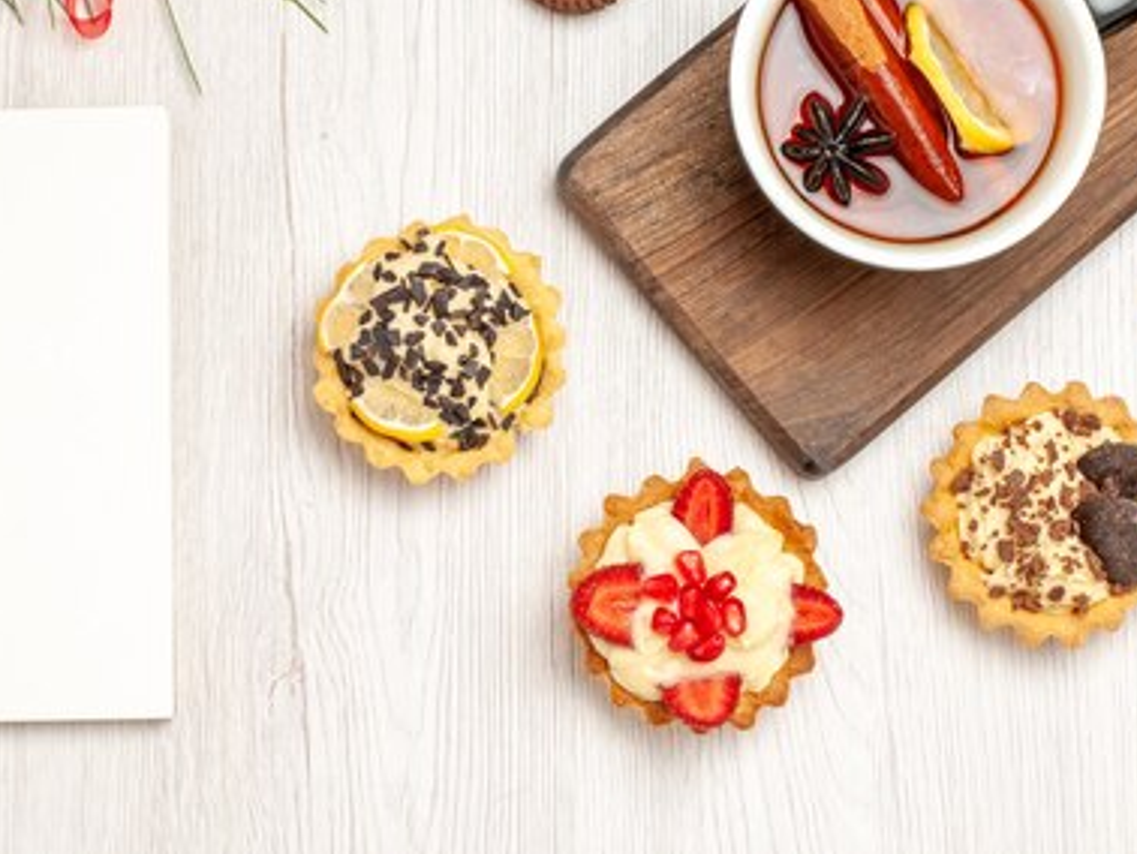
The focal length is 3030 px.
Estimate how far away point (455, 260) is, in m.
1.004
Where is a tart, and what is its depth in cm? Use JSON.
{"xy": [699, 599], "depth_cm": 97.1}
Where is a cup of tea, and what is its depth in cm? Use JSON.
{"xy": [921, 82], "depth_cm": 97.6}
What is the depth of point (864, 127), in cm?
98.1
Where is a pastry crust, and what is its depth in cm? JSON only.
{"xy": [666, 494], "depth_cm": 100.5}
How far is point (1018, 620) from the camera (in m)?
0.998
